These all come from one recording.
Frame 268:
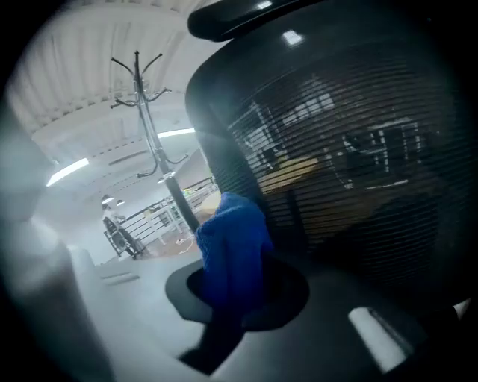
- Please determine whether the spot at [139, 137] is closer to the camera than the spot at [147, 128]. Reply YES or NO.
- NO.
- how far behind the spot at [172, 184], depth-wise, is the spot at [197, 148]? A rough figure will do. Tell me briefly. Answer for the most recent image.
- Around 438 cm, I think.
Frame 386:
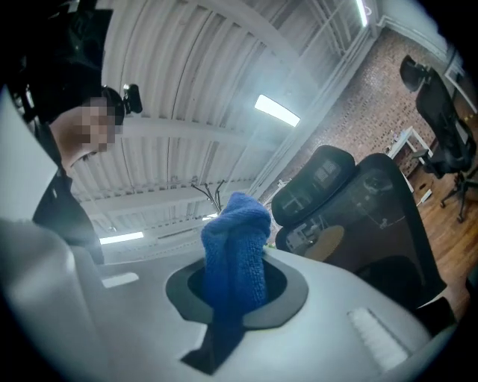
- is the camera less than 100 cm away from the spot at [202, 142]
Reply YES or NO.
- NO.
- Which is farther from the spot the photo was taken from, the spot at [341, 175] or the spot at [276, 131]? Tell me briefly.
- The spot at [276, 131], I'd say.
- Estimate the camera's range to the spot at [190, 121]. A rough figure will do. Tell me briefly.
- It's about 152 cm away.
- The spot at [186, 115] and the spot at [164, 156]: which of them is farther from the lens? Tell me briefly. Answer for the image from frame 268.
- I think the spot at [186, 115].
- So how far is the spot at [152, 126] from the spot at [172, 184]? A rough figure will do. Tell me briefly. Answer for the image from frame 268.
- That's roughly 29 cm.
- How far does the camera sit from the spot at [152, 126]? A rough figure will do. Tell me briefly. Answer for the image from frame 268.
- 39 cm or so.
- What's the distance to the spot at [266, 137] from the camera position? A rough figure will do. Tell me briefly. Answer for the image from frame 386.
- 254 cm, roughly.
